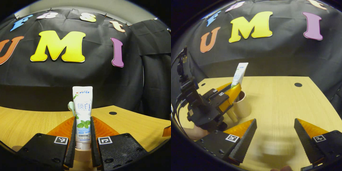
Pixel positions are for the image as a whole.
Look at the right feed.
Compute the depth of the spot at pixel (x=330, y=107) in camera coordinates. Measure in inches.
8.7 inches.
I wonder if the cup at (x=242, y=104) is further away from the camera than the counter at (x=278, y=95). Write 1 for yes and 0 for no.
0
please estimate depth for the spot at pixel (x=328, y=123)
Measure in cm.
16.2 centimeters from the camera.
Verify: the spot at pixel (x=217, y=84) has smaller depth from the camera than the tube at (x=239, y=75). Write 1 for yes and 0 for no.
0
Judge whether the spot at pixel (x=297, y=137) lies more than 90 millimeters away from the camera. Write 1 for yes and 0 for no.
1
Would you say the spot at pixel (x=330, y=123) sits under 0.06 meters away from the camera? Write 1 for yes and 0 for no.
0
